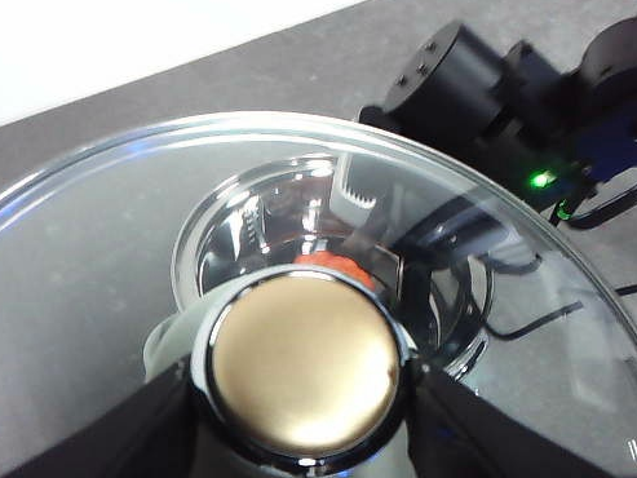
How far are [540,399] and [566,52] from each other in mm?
592

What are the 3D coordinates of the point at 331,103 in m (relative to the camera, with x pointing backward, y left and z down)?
(-0.803, -0.017, -0.184)

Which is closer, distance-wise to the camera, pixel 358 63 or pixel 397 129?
pixel 397 129

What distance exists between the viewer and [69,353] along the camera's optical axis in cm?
49.9

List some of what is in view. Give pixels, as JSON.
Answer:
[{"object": "glass lid", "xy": [47, 277]}, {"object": "pumpkin", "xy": [332, 264]}]

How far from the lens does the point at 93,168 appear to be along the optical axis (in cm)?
20.2

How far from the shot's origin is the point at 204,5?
82.7cm

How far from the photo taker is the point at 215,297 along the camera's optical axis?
0.134m

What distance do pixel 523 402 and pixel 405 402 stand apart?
41.1 cm

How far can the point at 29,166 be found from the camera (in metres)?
0.712

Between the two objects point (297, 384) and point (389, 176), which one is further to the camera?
point (389, 176)

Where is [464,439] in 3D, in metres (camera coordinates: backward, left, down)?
(-0.091, -0.022, 0.031)

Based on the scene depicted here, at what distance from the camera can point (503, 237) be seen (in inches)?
8.68

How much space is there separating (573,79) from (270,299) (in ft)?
0.906

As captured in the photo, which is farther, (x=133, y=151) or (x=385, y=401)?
(x=133, y=151)

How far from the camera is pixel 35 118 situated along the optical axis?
2.554ft

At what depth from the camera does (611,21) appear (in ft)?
3.073

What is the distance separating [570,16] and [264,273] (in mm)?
987
